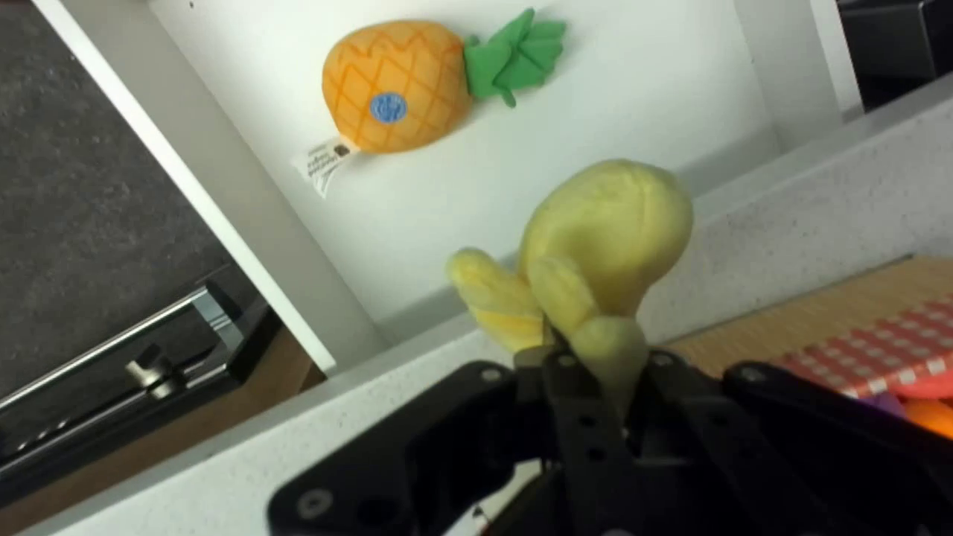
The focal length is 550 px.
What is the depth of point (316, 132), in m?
0.421
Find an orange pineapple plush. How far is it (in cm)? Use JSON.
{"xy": [408, 73], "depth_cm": 34.3}
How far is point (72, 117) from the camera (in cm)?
109.5
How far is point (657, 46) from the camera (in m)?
0.400
